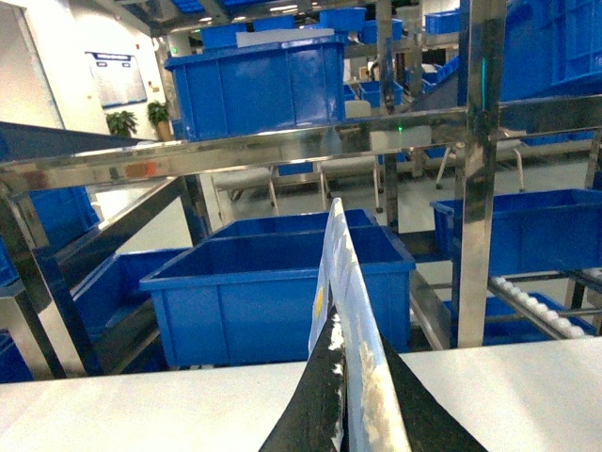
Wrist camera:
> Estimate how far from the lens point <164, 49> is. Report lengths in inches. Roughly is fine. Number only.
43
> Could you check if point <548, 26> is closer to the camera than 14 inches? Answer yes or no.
no
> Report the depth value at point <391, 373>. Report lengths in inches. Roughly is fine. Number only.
3
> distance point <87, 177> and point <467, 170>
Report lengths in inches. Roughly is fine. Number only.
19
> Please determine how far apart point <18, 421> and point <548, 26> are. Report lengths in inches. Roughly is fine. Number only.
35
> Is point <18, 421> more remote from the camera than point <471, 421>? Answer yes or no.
yes
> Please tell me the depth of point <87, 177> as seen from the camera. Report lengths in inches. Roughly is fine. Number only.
20
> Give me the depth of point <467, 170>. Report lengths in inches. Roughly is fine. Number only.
19
